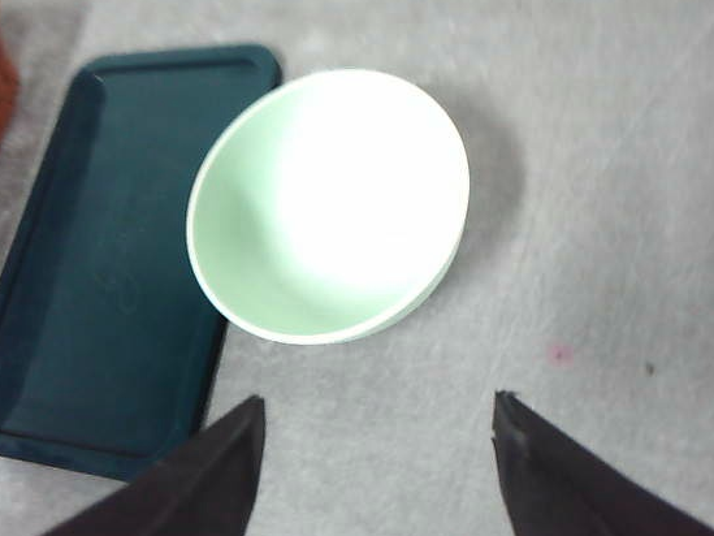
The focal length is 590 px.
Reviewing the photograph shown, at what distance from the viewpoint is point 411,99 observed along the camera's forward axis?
0.908ft

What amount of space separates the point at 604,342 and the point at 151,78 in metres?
0.33

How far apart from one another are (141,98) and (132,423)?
0.21m

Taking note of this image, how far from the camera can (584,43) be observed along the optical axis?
0.31 meters

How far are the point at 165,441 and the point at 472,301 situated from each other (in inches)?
6.81

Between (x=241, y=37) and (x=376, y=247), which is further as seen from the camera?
(x=241, y=37)

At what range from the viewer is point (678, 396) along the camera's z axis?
24.4 centimetres

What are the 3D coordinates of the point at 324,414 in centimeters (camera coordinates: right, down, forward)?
(-1.6, 7.3, 29.2)

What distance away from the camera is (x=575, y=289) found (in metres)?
0.27

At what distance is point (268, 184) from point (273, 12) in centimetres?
14.1

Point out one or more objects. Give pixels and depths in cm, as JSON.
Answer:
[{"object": "green bowl", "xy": [328, 203], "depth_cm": 33.4}, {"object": "tray", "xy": [92, 259], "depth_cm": 36.5}]

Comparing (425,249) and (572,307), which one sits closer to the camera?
(572,307)

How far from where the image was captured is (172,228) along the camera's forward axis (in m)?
0.36

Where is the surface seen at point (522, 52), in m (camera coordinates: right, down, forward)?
(0.091, -0.119, 0.324)

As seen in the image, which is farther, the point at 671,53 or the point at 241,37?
the point at 241,37

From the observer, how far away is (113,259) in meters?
0.36

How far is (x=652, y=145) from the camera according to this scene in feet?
0.93

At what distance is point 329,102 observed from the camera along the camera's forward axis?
0.30 m
